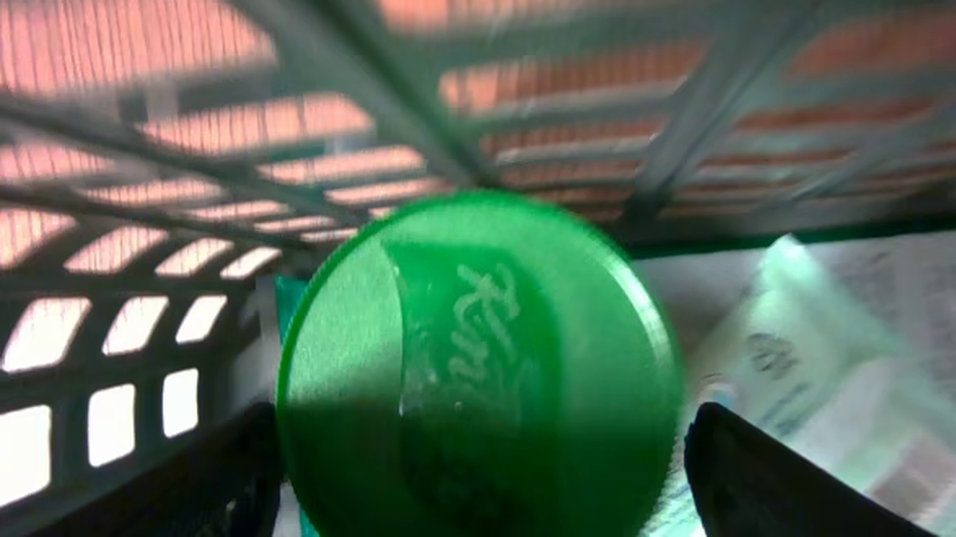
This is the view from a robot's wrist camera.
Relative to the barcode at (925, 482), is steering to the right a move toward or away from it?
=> Toward.
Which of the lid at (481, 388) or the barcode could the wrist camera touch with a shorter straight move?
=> The lid.
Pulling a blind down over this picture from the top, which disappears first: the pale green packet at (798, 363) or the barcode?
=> The pale green packet.
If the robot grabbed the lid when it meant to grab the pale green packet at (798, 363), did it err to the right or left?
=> Left.
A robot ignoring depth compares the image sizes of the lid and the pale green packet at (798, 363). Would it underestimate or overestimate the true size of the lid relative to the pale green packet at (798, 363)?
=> Overestimate.
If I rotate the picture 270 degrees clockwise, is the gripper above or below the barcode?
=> Below.
